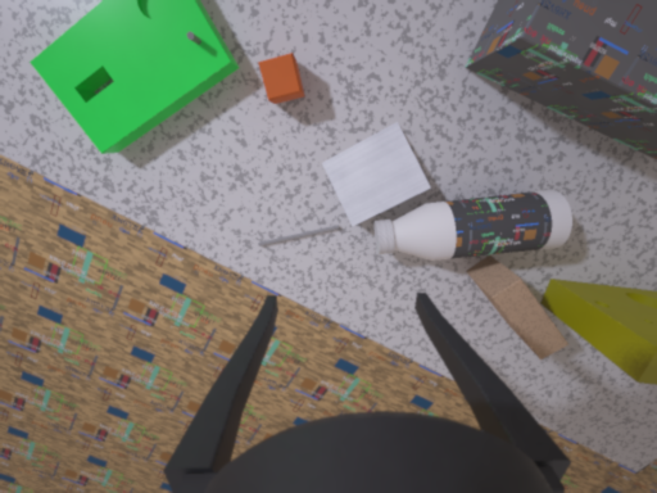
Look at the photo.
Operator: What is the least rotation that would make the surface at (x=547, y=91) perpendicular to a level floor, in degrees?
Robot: 0
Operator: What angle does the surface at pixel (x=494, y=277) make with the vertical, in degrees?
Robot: 0
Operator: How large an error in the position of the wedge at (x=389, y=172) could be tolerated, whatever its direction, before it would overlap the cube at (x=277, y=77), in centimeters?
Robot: 5.4
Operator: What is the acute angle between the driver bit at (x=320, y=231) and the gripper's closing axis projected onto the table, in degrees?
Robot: 12
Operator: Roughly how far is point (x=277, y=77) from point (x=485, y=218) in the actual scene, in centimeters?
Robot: 19.3
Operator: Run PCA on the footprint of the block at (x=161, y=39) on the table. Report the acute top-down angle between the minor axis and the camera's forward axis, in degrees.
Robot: 29
